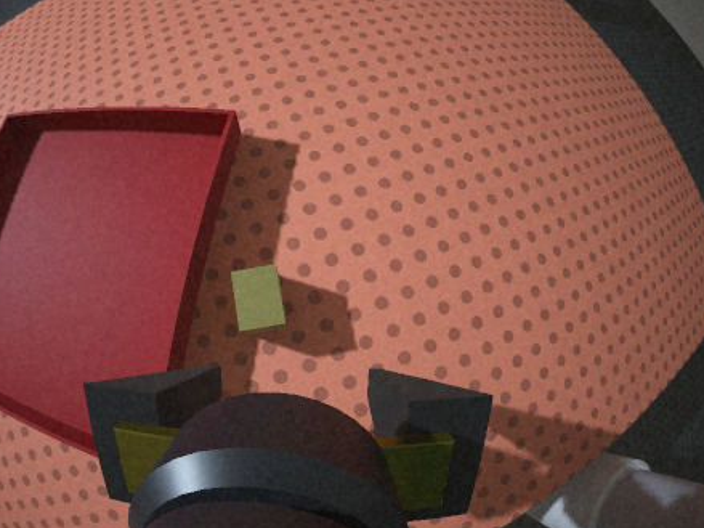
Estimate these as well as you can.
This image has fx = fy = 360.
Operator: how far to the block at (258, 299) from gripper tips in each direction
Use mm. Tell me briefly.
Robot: 22 millimetres to the left, 34 millimetres up and 39 millimetres forward, relative to the hand.
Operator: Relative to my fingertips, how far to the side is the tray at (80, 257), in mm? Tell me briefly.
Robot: Close to 163 millimetres to the left.
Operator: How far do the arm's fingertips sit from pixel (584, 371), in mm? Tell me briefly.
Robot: 232 millimetres away.
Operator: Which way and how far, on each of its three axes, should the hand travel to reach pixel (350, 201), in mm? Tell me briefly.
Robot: About 34 millimetres to the right, 95 millimetres up and 90 millimetres forward.
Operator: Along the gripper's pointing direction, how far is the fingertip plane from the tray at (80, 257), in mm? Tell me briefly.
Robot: Roughly 69 millimetres ahead of the tips.
